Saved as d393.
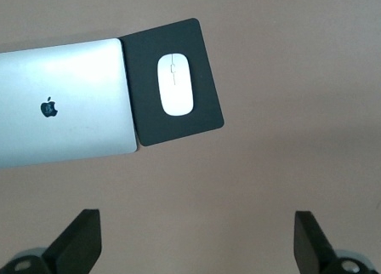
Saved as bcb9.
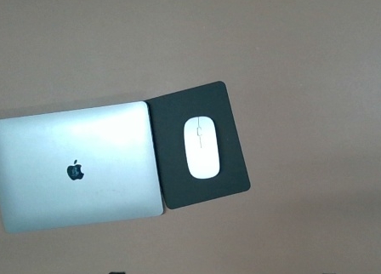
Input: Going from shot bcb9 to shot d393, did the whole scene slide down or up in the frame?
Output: Up.
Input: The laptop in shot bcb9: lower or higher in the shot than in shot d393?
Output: Lower.
